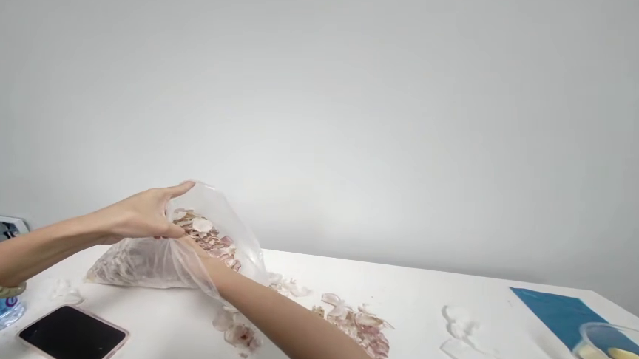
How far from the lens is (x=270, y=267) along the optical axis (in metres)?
0.481

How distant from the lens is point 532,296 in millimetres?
586

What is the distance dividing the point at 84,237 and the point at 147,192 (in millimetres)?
78

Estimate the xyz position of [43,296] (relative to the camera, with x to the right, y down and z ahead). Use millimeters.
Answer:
(-475, 270, 257)

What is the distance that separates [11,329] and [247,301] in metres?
0.398

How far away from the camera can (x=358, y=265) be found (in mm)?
575

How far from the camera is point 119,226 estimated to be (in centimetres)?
15.7

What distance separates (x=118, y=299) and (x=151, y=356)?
14.9cm

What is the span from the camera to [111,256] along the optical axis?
0.300 m

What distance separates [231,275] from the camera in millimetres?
258

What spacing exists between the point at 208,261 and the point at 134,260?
12.6 centimetres

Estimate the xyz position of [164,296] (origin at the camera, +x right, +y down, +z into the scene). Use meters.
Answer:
(-0.268, 0.277, 0.325)

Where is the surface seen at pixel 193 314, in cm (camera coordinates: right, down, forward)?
(-19.9, 29.6, 30.7)

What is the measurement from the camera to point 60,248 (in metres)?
0.129

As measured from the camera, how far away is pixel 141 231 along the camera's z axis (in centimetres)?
17.2

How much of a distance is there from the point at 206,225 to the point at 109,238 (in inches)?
8.45

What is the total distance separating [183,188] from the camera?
249mm
